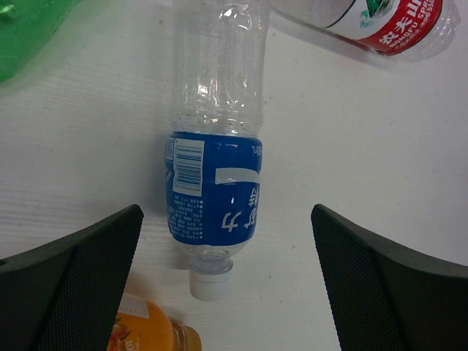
The side of the image the green bottle at 30,22 must move toward to reach the blue label is the right.
Comparing the blue-labelled bottle at 213,153 with the orange bottle at 142,328, the object farther away from the gripper's fingertips is the orange bottle.
The answer for where the blue label is vertically in the image relative to the green bottle at 30,22 is down.
